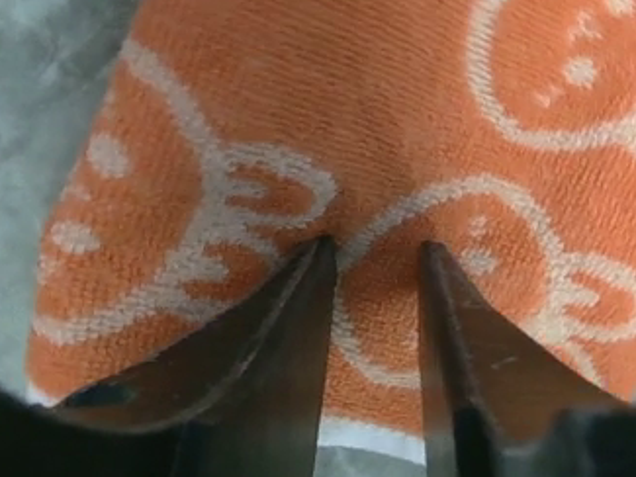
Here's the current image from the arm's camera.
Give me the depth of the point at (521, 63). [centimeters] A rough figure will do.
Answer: 13 centimeters
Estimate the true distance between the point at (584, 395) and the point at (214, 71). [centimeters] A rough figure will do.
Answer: 8 centimeters
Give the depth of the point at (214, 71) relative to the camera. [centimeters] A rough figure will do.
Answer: 12 centimeters
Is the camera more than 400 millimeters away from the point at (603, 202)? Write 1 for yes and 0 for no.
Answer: 0
